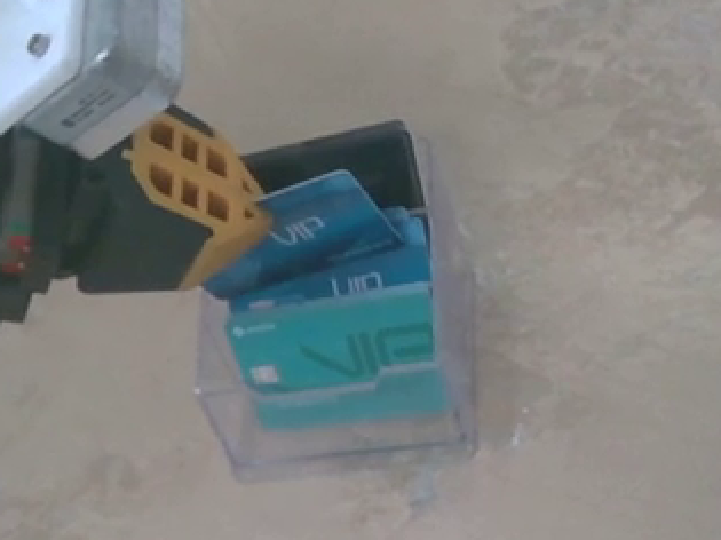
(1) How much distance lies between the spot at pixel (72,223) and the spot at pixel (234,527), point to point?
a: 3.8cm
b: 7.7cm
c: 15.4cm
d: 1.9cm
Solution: c
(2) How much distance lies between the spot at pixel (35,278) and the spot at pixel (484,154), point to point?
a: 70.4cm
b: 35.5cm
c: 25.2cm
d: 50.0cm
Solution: c
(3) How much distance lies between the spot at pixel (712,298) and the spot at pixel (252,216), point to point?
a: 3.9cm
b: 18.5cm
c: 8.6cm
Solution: b
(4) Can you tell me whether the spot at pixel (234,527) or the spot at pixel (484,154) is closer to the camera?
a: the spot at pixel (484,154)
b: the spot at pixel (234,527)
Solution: b
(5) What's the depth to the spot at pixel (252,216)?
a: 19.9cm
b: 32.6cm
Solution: b
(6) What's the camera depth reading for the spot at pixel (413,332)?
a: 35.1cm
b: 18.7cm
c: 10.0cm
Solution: a
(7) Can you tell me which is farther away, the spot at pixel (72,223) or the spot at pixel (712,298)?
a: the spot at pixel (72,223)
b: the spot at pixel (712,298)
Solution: b
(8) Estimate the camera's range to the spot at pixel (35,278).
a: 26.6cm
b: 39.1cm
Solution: a
